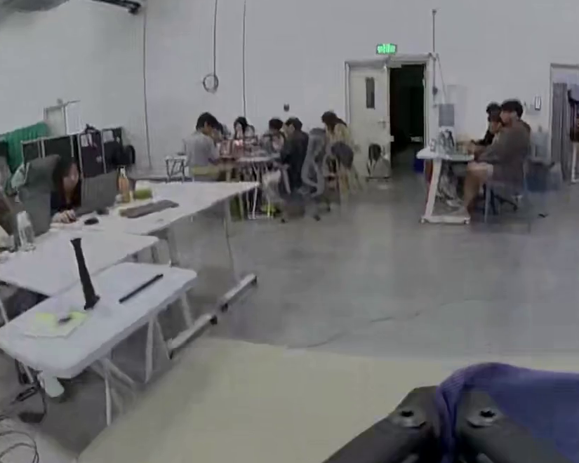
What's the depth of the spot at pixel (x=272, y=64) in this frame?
692.2 cm

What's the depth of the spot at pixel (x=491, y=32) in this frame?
536.8 cm

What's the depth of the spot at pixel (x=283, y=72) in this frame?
689.5 cm

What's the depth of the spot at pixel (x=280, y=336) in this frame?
229.2 cm

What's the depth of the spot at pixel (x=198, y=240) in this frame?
433.0 cm

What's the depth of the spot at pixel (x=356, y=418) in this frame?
93.5 cm

